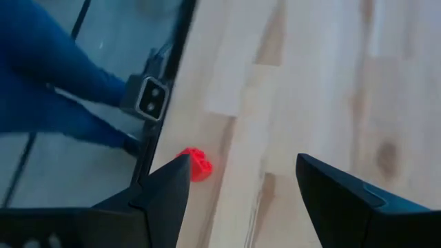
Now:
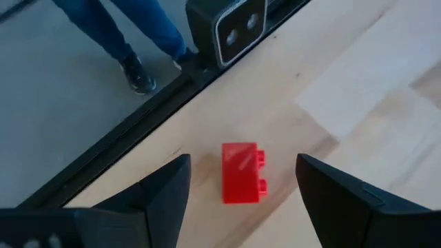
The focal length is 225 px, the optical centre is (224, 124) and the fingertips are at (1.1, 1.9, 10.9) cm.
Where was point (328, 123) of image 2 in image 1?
[226, 111]
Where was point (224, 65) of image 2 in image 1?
[158, 120]
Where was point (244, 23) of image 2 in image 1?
[151, 96]
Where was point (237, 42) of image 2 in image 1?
[156, 106]
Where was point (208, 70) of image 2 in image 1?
[155, 126]
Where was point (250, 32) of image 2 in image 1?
[158, 97]
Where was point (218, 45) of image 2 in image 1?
[146, 114]
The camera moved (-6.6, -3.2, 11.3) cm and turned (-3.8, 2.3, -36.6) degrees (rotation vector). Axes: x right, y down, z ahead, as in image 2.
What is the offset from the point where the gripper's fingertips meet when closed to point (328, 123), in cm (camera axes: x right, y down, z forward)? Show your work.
In image 1: (226, 111)
Lens distortion: small
Corrected for the turn = (226, 111) rotated by (3.8, -2.3, 36.6) degrees = (230, 98)
Disparity in x = 230 - 328 = -98 px
Pixels from centre = 230 - 224 = 6 px
Depth = (focal length * move right - pixels from centre * move ahead) / disparity = (225 * (-6.6) - 6 * 11.3) / (-98) = (-1485 - 67.8) / (-98) = -1552.8 / (-98) = 15.8 cm
Right of the camera = (x - centre x) * depth / focal length = (328 - 224) * 15.8 / 225 = 7.3 cm
Down from the camera = (y - centre y) * depth / focal length = (123 - 124) * 15.8 / 225 = -0.1 cm
From the fingertips = (right, down, depth) - fingertips = (7.3, -0.1, 15.8) - (1.1, 1.9, 10.9) = (6.2, -2.0, 4.9) cm
Would closing now pinch that exact spot? no
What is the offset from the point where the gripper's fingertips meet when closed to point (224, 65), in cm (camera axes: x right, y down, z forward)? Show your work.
In image 1: (158, 120)
Lens distortion: small
Corrected for the turn = (158, 120) rotated by (3.8, -2.3, 36.6) degrees = (168, 64)
Disparity in x = 168 - 224 = -56 px
Pixels from centre = 168 - 224 = -56 px
Depth = (focal length * move right - pixels from centre * move ahead) / disparity = (225 * (-6.6) - (-56) * 11.3) / (-56) = (-1485 - (-632.8)) / (-56) = -852.2 / (-56) = 15.2 cm
Right of the camera = (x - centre x) * depth / focal length = (224 - 224) * 15.2 / 225 = 0.0 cm
Down from the camera = (y - centre y) * depth / focal length = (65 - 124) * 15.2 / 225 = -4.0 cm
From the fingertips = (right, down, depth) - fingertips = (0.0, -4.0, 15.2) - (1.1, 1.9, 10.9) = (-1.1, -5.9, 4.3) cm
Would closing now pinch that exact spot? no
